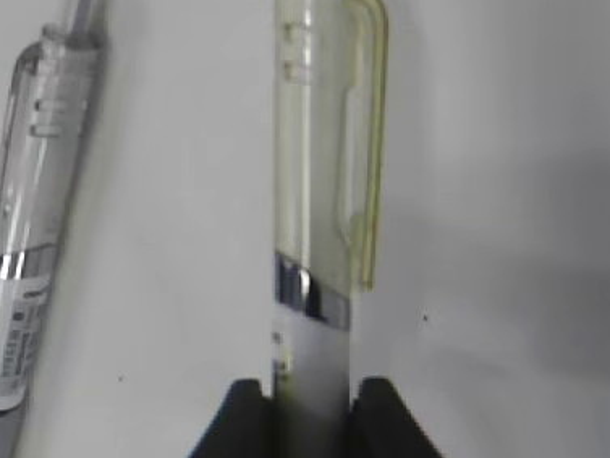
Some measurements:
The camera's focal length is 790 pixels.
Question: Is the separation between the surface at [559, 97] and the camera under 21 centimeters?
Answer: yes

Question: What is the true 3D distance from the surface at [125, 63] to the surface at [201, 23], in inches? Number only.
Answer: 0.7

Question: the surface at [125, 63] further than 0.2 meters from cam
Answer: no

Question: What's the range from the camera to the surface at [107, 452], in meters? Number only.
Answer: 0.181

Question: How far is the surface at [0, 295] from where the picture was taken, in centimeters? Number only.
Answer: 16.5

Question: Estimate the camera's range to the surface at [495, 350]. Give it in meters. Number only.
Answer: 0.147

